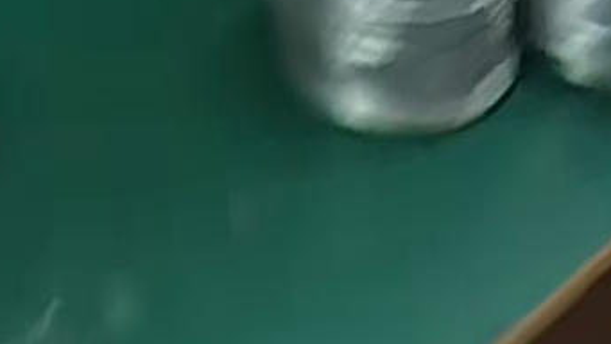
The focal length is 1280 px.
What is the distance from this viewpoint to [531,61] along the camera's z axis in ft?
1.657

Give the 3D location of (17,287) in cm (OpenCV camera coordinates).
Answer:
(-9.6, 3.8, 43.2)

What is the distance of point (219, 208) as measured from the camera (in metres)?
0.452

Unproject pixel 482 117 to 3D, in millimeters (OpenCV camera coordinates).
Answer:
(70, -22, 498)

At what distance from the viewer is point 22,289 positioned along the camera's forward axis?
1.417ft

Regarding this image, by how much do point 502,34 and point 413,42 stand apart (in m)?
0.040

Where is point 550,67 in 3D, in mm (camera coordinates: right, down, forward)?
(98, -42, 505)

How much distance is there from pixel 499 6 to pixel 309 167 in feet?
0.303

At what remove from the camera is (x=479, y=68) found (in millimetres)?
489

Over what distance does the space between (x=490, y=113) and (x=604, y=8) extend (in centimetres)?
6.1

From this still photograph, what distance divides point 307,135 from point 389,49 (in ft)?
0.144

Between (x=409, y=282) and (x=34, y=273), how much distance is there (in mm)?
163

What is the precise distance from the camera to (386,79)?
0.475 m

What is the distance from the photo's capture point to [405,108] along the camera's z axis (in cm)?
48.8

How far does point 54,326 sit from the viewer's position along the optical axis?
0.427 metres

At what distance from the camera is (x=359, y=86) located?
474 millimetres

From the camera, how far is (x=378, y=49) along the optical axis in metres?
0.466

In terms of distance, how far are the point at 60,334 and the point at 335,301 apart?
12.3 centimetres
